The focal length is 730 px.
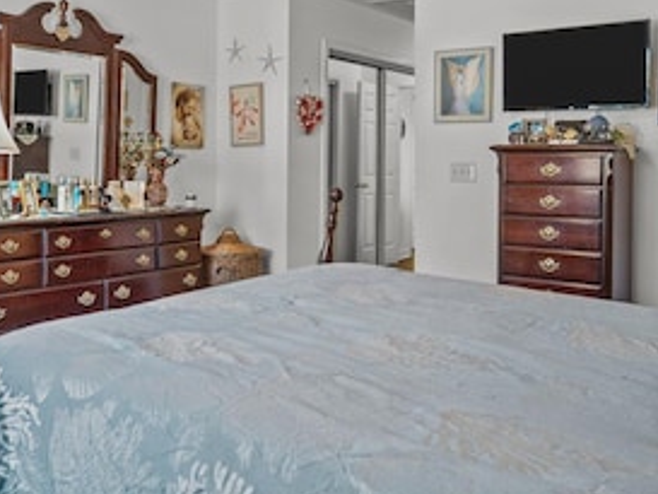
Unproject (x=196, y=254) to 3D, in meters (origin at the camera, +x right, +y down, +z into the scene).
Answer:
(-0.87, 0.04, 4.73)

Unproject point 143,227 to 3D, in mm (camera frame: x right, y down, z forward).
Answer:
(-1111, -122, 4306)

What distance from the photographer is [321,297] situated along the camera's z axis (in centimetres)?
222

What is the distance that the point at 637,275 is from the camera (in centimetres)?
404

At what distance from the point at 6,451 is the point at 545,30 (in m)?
3.63

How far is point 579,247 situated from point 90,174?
2897 mm

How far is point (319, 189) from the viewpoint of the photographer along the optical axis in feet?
18.5

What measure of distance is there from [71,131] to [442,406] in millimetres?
3709

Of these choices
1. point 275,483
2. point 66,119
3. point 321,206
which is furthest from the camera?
point 321,206

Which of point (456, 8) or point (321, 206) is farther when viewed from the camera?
point (321, 206)

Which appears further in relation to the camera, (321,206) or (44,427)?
(321,206)

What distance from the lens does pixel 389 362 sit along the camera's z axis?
162 centimetres

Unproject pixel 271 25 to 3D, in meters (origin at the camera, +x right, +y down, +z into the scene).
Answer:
(-0.43, -1.63, 5.24)

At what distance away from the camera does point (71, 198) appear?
4106 mm

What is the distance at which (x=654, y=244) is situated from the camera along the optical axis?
3.98 metres

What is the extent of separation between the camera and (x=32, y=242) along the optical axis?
370 centimetres

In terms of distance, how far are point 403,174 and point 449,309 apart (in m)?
5.73

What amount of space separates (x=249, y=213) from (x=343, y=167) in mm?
1708

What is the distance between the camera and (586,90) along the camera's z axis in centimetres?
398

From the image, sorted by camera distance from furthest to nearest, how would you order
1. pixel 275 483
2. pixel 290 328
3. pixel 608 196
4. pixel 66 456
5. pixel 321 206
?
pixel 321 206 > pixel 608 196 > pixel 290 328 > pixel 66 456 > pixel 275 483

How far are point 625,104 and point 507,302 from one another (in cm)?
215

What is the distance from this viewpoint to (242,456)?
1.20 meters

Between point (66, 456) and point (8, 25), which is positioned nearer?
point (66, 456)
